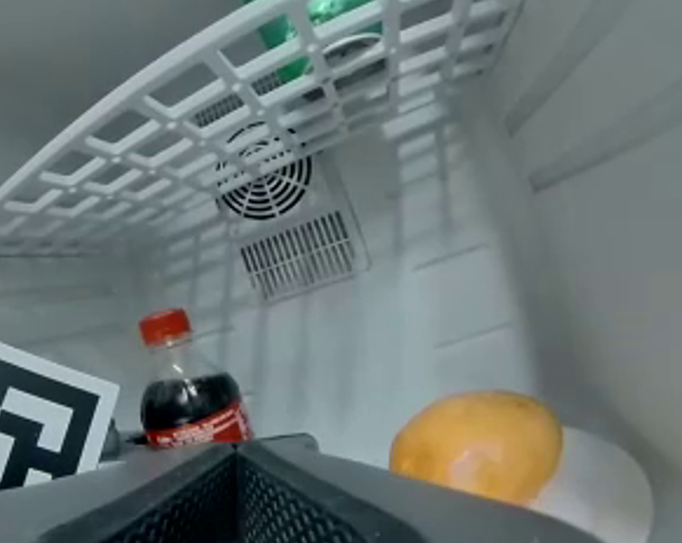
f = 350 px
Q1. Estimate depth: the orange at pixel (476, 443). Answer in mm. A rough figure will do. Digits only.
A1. 156

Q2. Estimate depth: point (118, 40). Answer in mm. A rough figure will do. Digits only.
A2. 217

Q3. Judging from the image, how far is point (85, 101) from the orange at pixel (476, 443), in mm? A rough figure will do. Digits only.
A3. 392

